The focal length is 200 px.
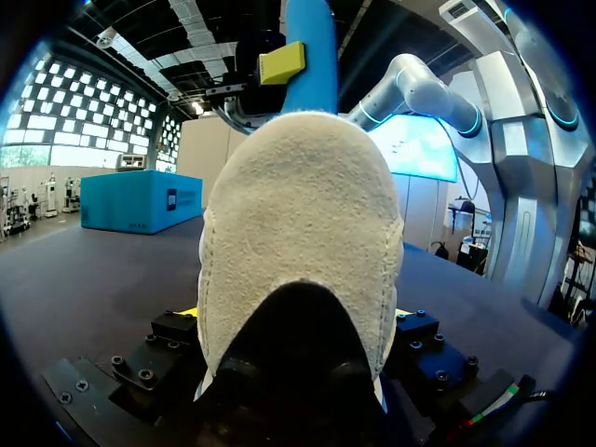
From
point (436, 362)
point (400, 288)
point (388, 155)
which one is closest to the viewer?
point (436, 362)

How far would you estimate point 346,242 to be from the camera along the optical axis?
65 mm

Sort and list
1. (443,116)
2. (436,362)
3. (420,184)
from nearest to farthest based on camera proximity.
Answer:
1. (436,362)
2. (443,116)
3. (420,184)

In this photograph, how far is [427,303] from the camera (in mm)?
175

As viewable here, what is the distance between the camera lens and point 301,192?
6.7cm

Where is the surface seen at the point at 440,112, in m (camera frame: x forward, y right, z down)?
(0.349, 0.381, -0.308)

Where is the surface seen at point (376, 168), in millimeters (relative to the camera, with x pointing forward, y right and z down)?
(69, 31, -23)

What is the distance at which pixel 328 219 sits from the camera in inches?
2.59

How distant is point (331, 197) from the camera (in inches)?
2.61

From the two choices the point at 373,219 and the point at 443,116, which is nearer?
the point at 373,219

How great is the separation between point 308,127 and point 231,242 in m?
0.050

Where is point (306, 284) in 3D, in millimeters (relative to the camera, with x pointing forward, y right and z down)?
(60, 3, 18)

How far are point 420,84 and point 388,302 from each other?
0.516 m

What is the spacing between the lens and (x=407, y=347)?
6.5 centimetres

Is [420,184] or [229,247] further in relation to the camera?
[420,184]

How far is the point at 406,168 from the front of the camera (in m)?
1.636

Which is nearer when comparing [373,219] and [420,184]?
[373,219]

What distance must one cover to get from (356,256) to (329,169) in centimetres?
3.2

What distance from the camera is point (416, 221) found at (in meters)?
2.292

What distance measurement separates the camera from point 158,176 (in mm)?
350

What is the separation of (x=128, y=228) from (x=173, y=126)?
22.743 feet

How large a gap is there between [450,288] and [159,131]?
23.844ft

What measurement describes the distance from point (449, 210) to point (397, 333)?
3.190 meters
